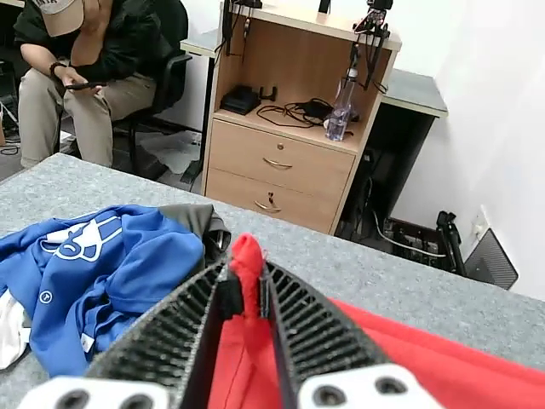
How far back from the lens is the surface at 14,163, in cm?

approx. 179.3cm

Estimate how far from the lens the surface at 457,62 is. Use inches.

approx. 61.3in

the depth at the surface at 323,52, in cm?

approx. 132.0cm

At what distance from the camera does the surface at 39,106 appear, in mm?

approx. 1505mm

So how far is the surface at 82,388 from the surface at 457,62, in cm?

approx. 179.5cm

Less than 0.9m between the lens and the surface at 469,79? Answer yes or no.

no

